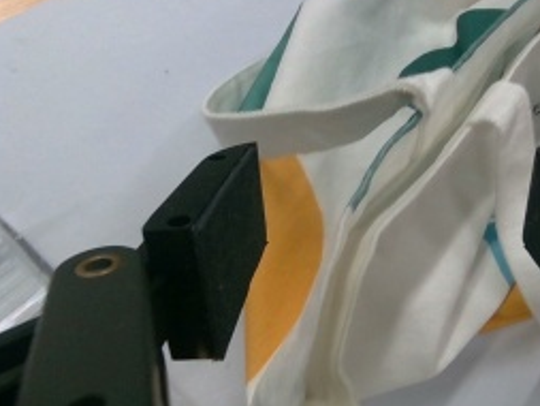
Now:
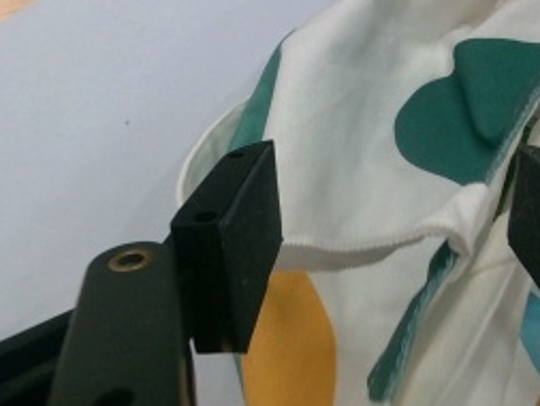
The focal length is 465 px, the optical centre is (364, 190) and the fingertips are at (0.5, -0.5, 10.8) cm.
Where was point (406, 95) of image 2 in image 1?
[411, 58]
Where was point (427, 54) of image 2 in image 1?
[435, 29]
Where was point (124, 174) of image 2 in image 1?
[159, 111]
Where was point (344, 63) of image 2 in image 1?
[356, 17]
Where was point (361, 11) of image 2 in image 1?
out of view
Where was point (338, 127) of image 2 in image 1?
[345, 71]
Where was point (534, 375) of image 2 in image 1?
[500, 278]
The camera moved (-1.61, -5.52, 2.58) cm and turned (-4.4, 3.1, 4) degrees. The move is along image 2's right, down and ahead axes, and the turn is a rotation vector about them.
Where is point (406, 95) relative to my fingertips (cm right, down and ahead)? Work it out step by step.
In image 1: (411, 58)
Lens distortion: small
With the camera's turn undone = (411, 58) rotated by (4.4, -3.1, -4) degrees = (376, 17)
Shift in y = 17 − 95 = -78 px
Pixels from centre = 17 − 190 = -173 px
Depth = (focal length × move down − pixels from centre × move ahead) ÷ shift = (465 × (-5.52) − (-173) × 2.58) ÷ (-78) = (-2566.8 − (-446.34)) ÷ (-78) = -2120.46 ÷ (-78) = 27.2 cm
Right of the camera = (x − centre x) × depth ÷ focal length = (406 − 364) × 27.2 ÷ 465 = 2.5 cm
Down from the camera = (y − centre y) × depth ÷ focal length = (95 − 190) × 27.2 ÷ 465 = -5.6 cm
From the fingertips = (right, down, depth) − fingertips = (2.5, -5.6, 27.2) − (0.5, -0.5, 10.8) = (2.0, -5.1, 16.4) cm
Would closing now pinch that exact spot? no
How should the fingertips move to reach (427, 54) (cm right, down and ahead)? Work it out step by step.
In image 1: (435, 29)
Lens distortion: small
With the camera's turn undone = (435, 29) rotated by (4.4, -3.1, -4) degrees = (398, -15)
Shift in y = -15 − 54 = -69 px
Pixels from centre = -15 − 190 = -205 px
Depth = (focal length × move down − pixels from centre × move ahead) ÷ shift = (465 × (-5.52) − (-205) × 2.58) ÷ (-69) = (-2566.8 − (-528.9)) ÷ (-69) = -2037.9 ÷ (-69) = 29.5 cm
Right of the camera = (x − centre x) × depth ÷ focal length = (427 − 364) × 29.5 ÷ 465 = 4.0 cm
Down from the camera = (y − centre y) × depth ÷ focal length = (54 − 190) × 29.5 ÷ 465 = -8.6 cm
From the fingertips = (right, down, depth) − fingertips = (4.0, -8.6, 29.5) − (0.5, -0.5, 10.8) = (3.5, -8.1, 18.7) cm
Would closing now pinch that exact spot? no
